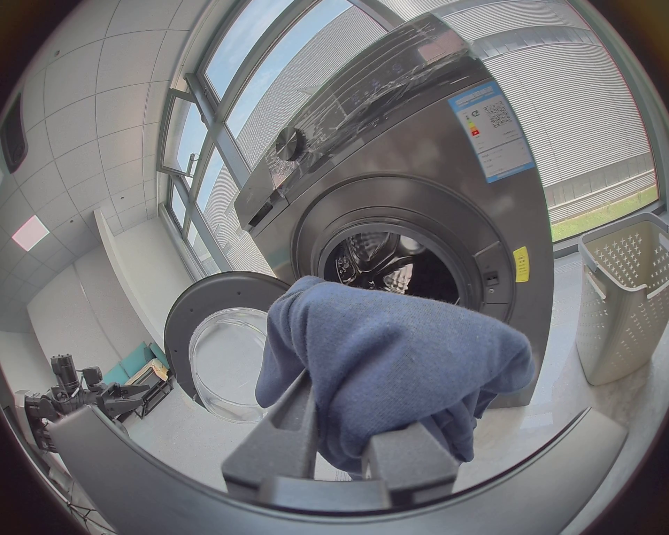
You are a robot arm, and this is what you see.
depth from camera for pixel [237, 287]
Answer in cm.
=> 38.2 cm
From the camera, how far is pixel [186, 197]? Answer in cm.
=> 214.0 cm
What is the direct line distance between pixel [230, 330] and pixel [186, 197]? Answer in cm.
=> 292.1 cm
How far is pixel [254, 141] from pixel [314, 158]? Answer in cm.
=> 140.5 cm
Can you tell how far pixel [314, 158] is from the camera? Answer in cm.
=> 25.6 cm
